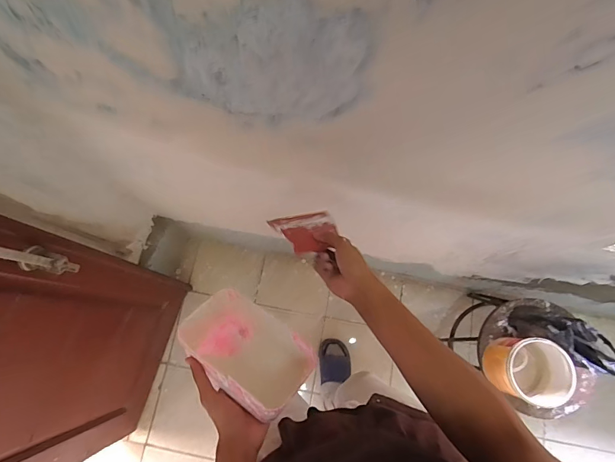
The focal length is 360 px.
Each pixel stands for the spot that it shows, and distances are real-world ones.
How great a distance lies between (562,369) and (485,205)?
0.47 metres

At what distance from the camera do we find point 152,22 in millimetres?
405

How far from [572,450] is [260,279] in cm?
137.7

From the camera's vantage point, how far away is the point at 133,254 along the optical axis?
124.2 centimetres

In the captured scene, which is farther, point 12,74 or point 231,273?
point 231,273

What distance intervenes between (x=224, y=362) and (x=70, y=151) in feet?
2.10

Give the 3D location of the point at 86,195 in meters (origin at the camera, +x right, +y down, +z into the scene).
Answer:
(-0.577, -0.093, 0.947)

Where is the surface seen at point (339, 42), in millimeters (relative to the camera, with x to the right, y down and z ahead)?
(33, -197, 379)

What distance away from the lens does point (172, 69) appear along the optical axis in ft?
1.58

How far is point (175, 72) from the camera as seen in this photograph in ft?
1.60

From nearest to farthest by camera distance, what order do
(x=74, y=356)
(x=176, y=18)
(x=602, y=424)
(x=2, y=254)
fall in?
(x=176, y=18) → (x=2, y=254) → (x=74, y=356) → (x=602, y=424)

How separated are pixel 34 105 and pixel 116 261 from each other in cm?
43.1

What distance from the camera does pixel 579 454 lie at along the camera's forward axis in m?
1.36

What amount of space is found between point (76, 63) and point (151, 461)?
1.47 metres

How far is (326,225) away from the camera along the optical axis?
665mm

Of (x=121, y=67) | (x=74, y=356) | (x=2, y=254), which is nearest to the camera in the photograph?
(x=121, y=67)

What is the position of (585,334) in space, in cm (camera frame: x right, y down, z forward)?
(71.7, 26.8, 92.7)

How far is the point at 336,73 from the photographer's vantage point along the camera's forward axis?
425mm

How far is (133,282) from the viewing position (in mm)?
1103

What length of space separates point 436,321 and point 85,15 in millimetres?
1490

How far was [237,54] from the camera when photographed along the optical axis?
42.7cm

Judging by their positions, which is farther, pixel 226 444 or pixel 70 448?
pixel 70 448

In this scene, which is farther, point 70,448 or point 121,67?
point 70,448
